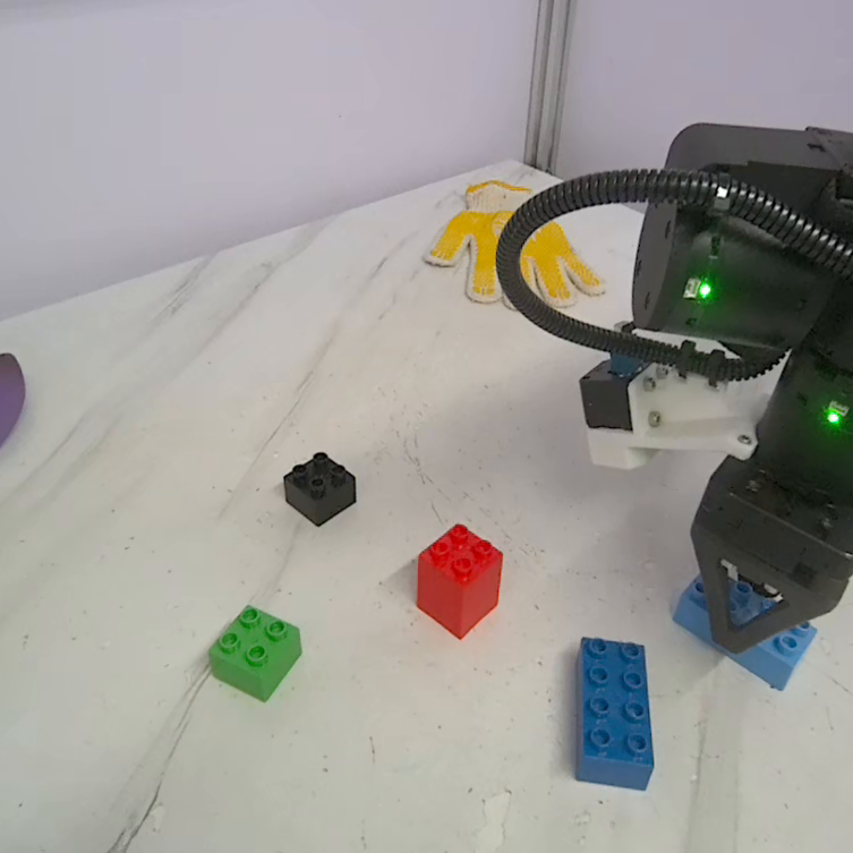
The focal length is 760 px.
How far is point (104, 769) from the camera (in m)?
0.342
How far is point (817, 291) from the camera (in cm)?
27.7
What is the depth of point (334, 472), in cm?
47.1
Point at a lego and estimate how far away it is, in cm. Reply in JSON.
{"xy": [459, 580], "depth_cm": 38.8}
